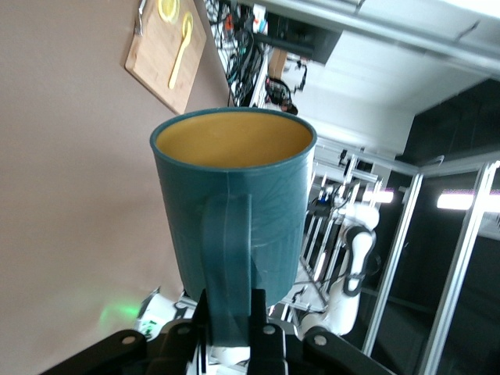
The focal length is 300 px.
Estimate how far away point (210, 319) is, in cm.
12.3
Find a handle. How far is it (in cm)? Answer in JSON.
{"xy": [226, 215], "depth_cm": 10.7}
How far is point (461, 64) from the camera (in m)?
0.646
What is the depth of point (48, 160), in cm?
41.8
